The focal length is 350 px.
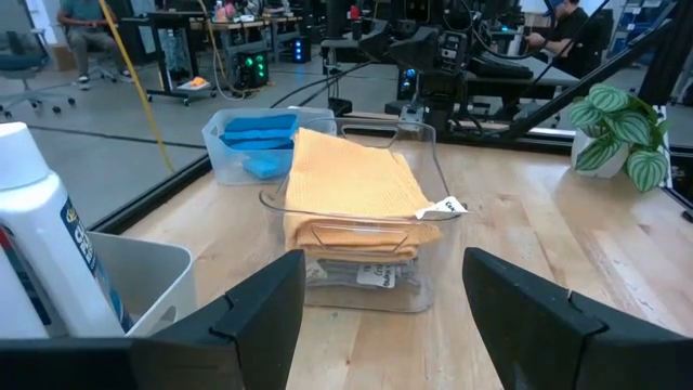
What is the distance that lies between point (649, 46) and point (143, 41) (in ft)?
16.911

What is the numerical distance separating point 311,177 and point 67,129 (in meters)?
4.017

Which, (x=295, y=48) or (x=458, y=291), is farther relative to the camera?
(x=295, y=48)

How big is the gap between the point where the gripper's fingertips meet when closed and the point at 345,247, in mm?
162

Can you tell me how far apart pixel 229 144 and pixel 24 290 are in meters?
0.376

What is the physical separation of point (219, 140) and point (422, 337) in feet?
1.241

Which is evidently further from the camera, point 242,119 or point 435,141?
point 435,141

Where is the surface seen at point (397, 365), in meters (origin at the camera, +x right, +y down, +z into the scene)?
(0.038, 0.129, 0.270)

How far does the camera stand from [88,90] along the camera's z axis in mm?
4567

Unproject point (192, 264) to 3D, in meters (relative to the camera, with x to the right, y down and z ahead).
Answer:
(-0.111, 0.047, 0.246)

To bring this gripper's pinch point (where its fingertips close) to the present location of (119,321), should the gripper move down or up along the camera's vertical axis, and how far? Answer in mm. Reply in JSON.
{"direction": "down", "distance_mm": 64}

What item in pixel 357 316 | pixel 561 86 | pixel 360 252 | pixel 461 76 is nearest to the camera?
pixel 360 252

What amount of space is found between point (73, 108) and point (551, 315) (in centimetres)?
499.6

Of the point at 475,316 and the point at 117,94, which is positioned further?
the point at 117,94

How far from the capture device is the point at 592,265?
1.248ft

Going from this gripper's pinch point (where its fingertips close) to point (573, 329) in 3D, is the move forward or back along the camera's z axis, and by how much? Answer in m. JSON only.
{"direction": "back", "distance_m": 0.049}

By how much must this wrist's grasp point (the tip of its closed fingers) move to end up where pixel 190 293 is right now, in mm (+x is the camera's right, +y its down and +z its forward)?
(-124, 49, 140)

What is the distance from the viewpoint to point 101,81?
4.950m

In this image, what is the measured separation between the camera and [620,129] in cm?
51.7

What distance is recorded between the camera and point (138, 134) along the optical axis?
10.485ft

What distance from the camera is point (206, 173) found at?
55.9 centimetres

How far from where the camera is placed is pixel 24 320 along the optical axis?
0.615ft

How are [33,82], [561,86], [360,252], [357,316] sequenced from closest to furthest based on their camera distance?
[360,252], [357,316], [561,86], [33,82]

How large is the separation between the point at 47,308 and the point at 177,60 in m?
5.077

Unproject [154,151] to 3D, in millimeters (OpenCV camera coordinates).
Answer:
(-1609, -391, 2879)

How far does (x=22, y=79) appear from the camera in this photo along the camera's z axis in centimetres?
397.0

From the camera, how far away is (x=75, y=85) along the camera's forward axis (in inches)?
176.59
